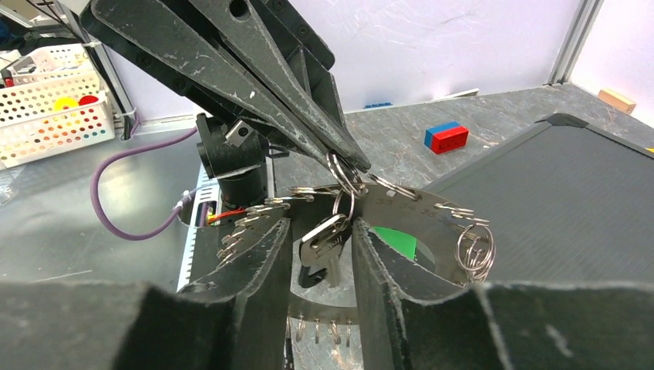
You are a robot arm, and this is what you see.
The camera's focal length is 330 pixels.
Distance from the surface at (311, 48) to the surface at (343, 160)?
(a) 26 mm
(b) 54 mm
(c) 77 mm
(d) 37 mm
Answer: (c) 77 mm
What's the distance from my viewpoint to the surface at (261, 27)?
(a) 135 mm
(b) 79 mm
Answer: (a) 135 mm
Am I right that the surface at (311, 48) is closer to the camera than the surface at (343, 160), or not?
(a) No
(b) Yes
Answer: (a) No
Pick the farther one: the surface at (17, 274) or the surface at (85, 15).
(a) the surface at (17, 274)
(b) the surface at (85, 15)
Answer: (a) the surface at (17, 274)
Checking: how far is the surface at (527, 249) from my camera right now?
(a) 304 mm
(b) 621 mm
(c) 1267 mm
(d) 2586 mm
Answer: (a) 304 mm
